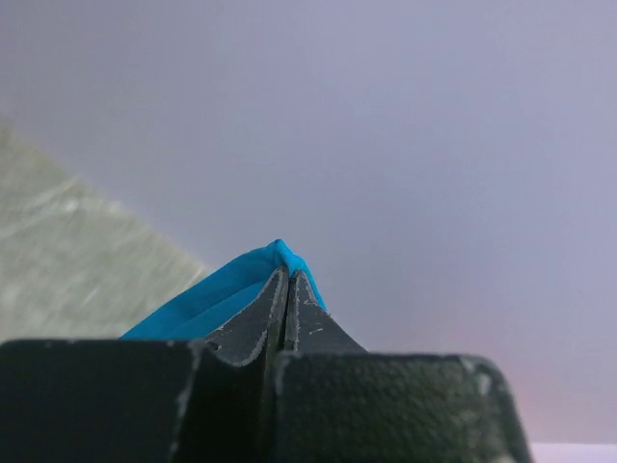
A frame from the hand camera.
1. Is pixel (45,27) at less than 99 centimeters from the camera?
yes
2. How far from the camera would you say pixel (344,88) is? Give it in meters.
0.359 meters
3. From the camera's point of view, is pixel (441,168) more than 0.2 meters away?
yes
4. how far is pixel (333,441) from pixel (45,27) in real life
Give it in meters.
0.519 meters
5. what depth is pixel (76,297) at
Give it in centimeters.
49.3 centimeters
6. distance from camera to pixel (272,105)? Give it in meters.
0.393 meters
